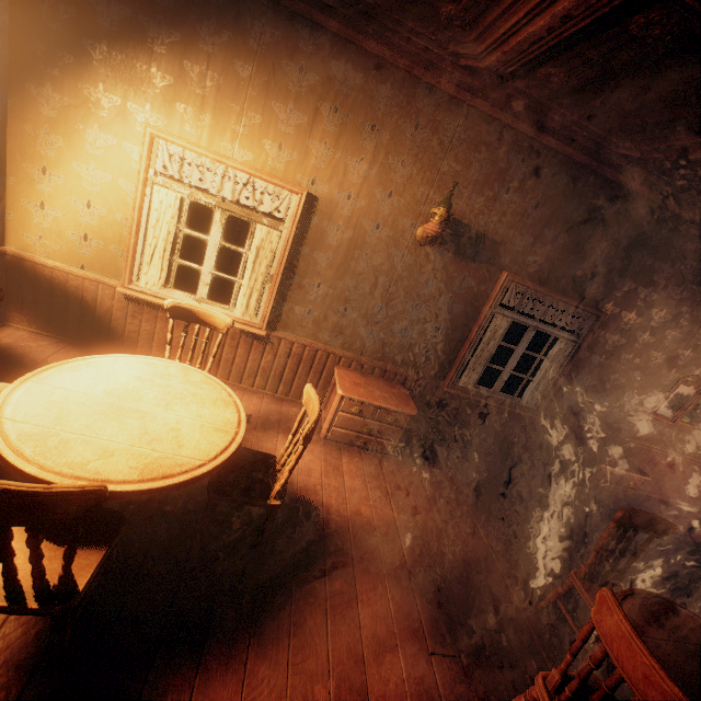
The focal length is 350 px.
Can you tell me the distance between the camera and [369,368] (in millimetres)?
4496

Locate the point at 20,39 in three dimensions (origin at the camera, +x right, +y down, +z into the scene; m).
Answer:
(-2.78, -2.61, 2.95)

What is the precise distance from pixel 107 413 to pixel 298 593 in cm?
175

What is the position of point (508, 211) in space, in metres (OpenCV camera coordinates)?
(1.77, -1.55, 3.92)

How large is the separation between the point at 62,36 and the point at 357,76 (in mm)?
2522

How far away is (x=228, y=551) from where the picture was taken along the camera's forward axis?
251 centimetres

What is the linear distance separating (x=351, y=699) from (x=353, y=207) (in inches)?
155

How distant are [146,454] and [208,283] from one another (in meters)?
2.36

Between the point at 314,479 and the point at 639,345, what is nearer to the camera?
the point at 314,479

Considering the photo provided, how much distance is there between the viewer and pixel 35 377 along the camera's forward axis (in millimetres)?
2230

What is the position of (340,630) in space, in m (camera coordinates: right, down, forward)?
(-0.07, 1.85, 2.31)

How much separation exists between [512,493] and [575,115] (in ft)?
13.9

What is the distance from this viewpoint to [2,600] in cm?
145

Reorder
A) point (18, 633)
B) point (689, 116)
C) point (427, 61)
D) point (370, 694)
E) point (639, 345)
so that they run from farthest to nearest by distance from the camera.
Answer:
point (639, 345)
point (427, 61)
point (689, 116)
point (370, 694)
point (18, 633)

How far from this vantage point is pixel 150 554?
2.30 meters

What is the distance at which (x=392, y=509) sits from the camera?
11.4ft

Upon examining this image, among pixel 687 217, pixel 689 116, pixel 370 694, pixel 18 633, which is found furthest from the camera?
pixel 687 217

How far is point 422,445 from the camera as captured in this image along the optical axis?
4785mm

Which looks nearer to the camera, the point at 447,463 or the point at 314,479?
the point at 314,479

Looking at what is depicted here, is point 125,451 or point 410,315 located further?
point 410,315

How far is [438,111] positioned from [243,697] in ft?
15.4

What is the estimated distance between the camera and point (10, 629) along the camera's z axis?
176cm

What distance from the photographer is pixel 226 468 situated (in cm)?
251
